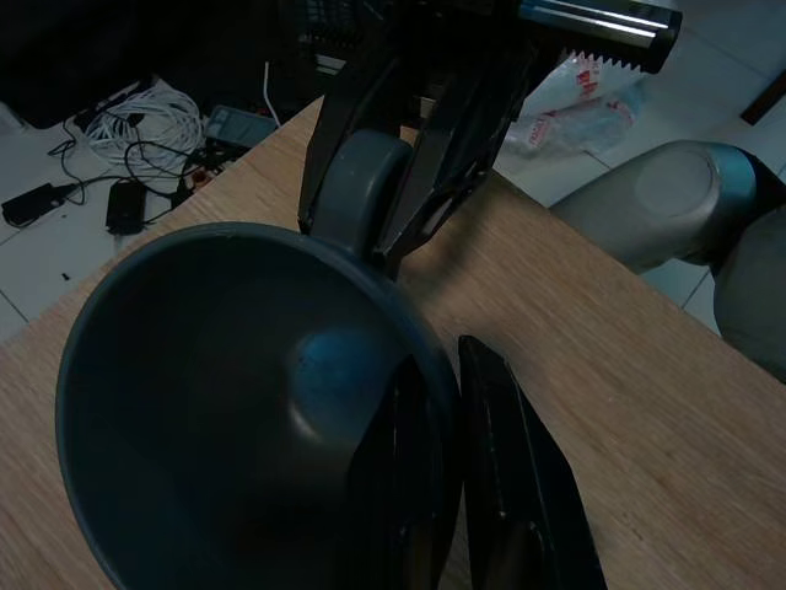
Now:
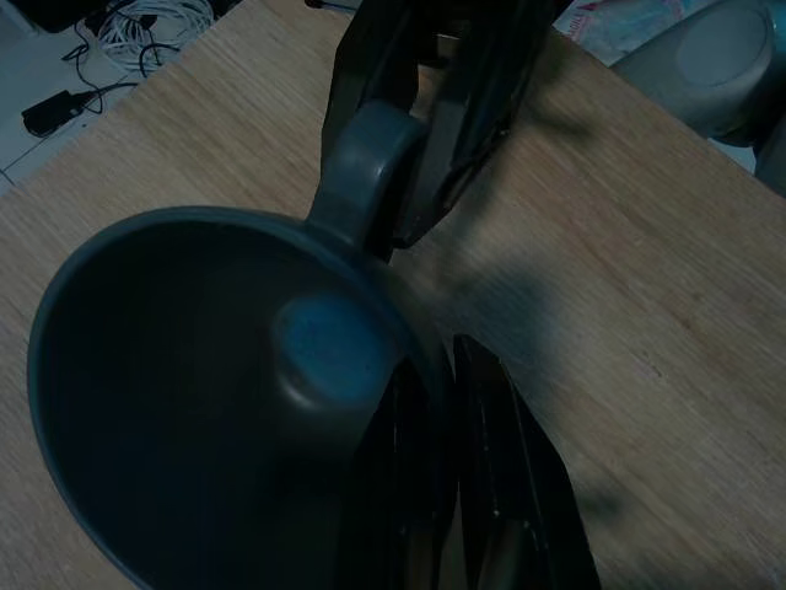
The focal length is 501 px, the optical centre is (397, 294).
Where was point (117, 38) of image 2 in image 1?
[104, 135]
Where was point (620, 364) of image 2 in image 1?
[601, 527]
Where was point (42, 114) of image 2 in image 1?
[22, 206]
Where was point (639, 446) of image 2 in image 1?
out of view
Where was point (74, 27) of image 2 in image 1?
[62, 124]
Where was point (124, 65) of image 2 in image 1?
[109, 159]
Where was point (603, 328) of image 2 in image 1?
[582, 489]
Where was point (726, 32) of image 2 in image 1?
[675, 171]
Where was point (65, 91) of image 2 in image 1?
[48, 184]
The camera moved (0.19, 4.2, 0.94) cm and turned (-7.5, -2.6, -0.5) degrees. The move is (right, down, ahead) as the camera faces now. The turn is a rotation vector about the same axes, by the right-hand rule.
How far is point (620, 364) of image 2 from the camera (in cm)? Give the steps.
Match in image 1: (601, 527)
Lens distortion: small
With the camera's turn undone = (601, 527) rotated by (7.5, 2.6, 0.5) degrees = (615, 457)
Shift in y = 457 − 364 = 93 px
Pixels from centre = 457 − 294 = 163 px
Depth = (focal length × move down − pixels from centre × move ahead) ÷ shift = (501 × 4.2 − 163 × 0.94) ÷ 93 = (2104.2 − 153.22) ÷ 93 = 1950.98 ÷ 93 = 21.0 cm
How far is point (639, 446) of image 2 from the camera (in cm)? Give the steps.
Match in image 1: out of view, so can't triangulate
Estimated depth ≈ 20.0 cm
